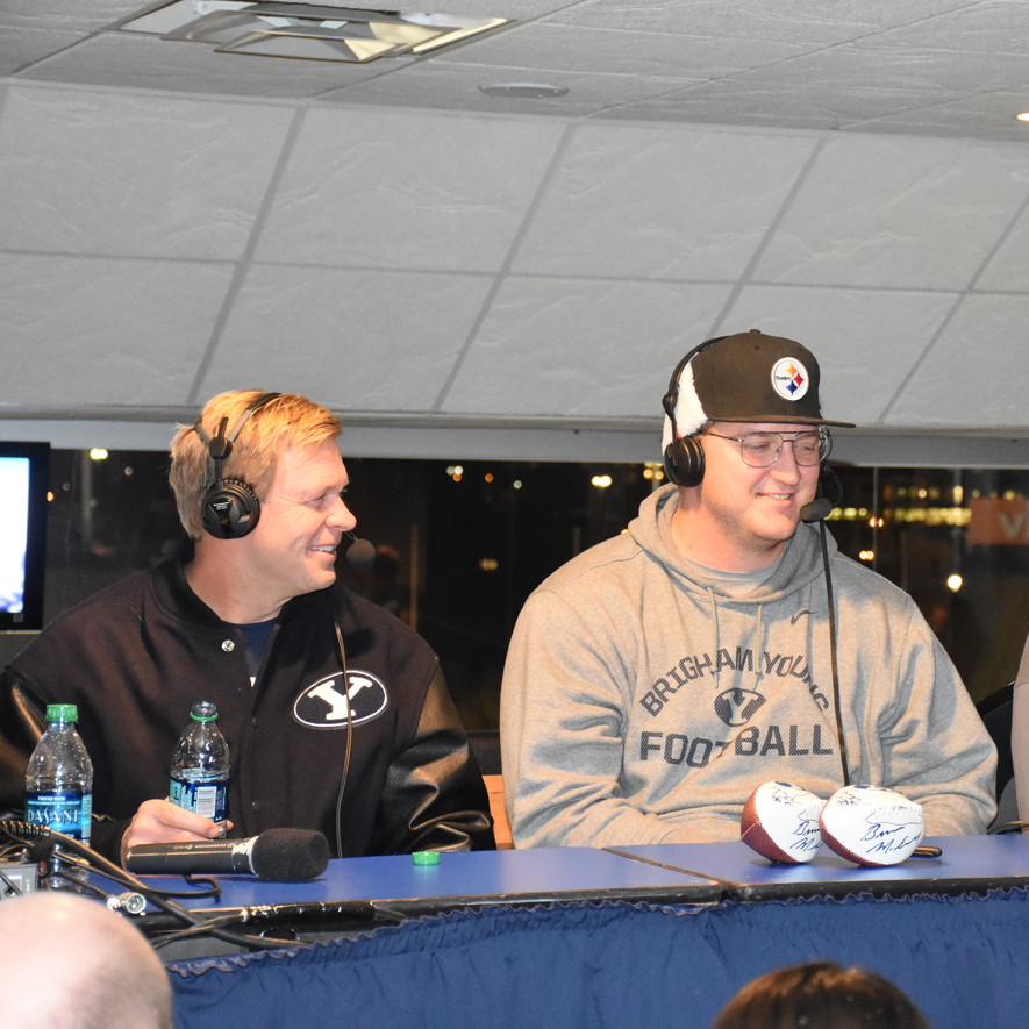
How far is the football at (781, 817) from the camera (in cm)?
392.5
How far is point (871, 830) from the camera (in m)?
3.831
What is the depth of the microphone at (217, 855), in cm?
369.0
